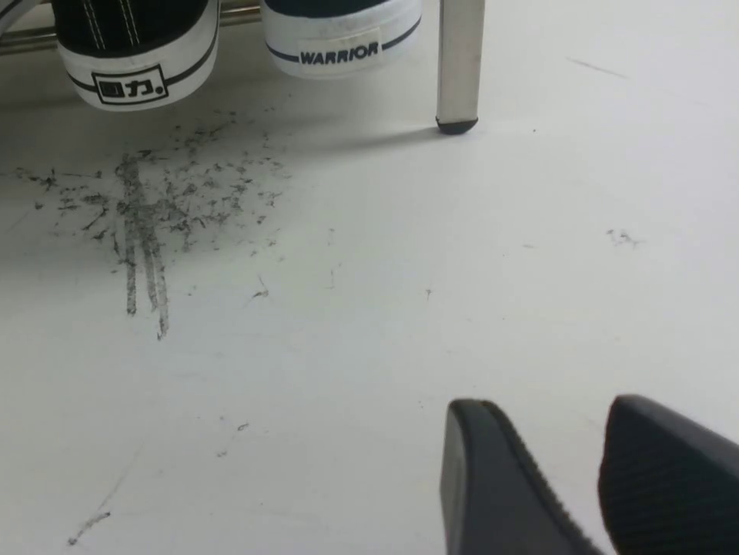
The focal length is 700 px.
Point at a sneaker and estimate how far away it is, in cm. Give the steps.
Pixel: (138, 47)
Endpoints: (61, 55), (215, 55)
Apparent size = 215 - 61 = 154 px
True size ~ 6.6 cm
Distance = focal length * true size / apparent size = 700 * 6.6 / 154 = 30.0 cm
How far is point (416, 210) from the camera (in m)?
0.353
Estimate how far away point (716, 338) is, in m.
0.273
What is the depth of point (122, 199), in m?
0.393
